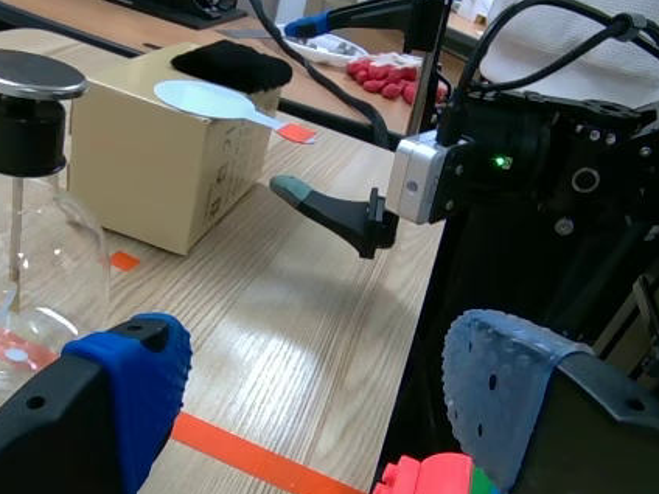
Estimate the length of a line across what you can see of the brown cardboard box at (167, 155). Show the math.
Actual span ~ 14.3 cm
Endpoints: (93, 77), (224, 214)
Apparent span = sqrt((224 - 93)**2 + (214 - 77)**2) = 190 px
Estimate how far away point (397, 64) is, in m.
0.986
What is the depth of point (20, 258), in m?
0.271
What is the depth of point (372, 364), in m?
0.400
